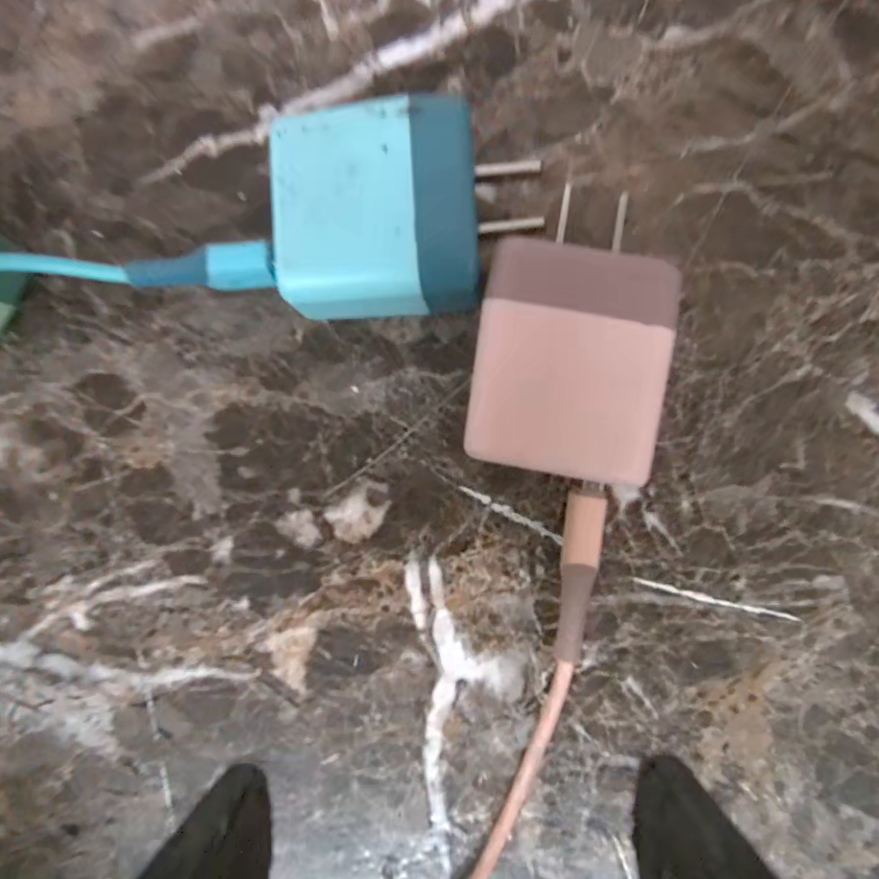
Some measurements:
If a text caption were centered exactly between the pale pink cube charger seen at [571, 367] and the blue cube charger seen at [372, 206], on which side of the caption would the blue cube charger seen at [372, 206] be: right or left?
left
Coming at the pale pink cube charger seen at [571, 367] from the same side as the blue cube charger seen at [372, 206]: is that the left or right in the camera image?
left
